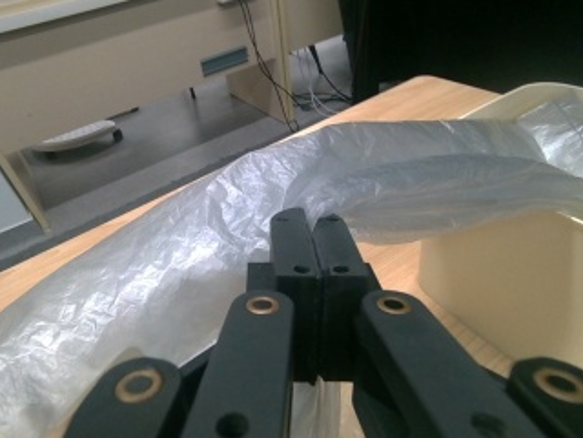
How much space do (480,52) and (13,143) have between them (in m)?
1.601

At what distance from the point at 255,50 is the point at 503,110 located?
53.61 inches

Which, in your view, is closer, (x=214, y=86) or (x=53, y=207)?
(x=53, y=207)

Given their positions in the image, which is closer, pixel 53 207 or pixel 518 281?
pixel 518 281

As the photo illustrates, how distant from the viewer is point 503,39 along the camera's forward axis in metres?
1.304

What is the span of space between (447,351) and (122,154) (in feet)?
6.394

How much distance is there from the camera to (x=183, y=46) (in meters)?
1.426

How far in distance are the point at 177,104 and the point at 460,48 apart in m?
1.432

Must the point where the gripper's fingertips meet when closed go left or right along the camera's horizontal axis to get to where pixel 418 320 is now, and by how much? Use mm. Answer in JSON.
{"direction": "right", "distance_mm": 20}

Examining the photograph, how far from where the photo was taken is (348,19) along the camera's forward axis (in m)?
1.525

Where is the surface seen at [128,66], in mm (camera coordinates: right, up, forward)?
(-575, 536, 1350)

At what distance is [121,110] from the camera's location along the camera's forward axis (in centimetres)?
142.4

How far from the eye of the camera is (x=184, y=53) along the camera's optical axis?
56.96 inches

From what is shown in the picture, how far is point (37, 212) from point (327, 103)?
1.377 metres

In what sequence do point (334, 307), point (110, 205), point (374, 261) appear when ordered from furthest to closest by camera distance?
point (110, 205)
point (374, 261)
point (334, 307)

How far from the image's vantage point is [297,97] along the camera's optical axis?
2.036 metres

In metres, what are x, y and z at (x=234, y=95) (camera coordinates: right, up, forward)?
(-0.323, 0.687, 2.191)

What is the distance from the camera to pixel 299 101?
6.590 ft

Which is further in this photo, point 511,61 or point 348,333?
point 511,61

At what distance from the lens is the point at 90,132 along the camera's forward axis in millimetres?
1803

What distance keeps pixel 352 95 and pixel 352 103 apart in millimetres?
30

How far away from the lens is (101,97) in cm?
135.2

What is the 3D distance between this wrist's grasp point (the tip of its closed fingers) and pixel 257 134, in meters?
1.776

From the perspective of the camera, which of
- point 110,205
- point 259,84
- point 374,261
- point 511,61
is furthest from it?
point 259,84

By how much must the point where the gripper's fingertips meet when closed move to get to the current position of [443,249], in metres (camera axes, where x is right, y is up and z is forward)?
(0.116, -0.016, 0.202)

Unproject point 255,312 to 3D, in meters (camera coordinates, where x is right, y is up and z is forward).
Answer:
(-0.006, -0.017, 0.070)

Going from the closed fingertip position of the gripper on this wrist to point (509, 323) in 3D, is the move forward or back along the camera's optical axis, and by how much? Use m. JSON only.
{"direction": "forward", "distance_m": 0.181}
